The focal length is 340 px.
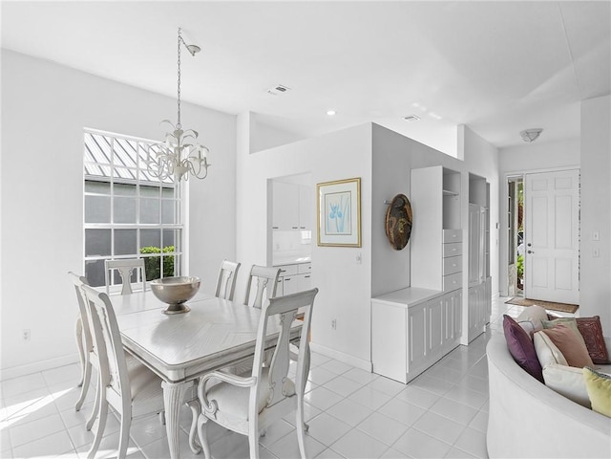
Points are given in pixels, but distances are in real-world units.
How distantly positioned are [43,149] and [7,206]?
0.65 metres

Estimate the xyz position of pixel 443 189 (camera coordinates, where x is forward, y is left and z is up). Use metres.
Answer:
(4.04, -1.64, 0.47)

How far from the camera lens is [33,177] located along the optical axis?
11.1 feet

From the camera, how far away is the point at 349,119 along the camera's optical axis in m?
5.18

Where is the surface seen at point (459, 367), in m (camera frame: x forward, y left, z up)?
(3.48, -1.57, -1.41)

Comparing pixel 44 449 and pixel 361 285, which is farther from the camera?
pixel 361 285

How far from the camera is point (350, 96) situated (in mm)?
4277

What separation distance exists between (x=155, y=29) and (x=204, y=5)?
604 millimetres

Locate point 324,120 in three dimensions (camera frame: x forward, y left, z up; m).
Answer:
(5.27, -0.29, 1.68)

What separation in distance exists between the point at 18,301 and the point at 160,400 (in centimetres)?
236

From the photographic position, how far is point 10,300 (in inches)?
129

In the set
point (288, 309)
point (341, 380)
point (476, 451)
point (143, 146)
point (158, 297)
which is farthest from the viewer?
point (143, 146)

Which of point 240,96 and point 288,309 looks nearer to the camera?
point 288,309

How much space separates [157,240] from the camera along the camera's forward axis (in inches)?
175

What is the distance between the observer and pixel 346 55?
3.29 metres

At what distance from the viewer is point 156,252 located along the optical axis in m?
4.43

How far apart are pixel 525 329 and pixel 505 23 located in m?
2.36

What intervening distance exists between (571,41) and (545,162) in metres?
4.13

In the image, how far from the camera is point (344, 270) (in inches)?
145

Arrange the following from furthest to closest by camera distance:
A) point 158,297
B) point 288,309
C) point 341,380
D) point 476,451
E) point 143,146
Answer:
point 143,146
point 341,380
point 158,297
point 476,451
point 288,309

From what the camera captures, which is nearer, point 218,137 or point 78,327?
point 78,327

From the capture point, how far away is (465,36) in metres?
2.91

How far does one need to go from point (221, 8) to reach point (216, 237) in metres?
3.03
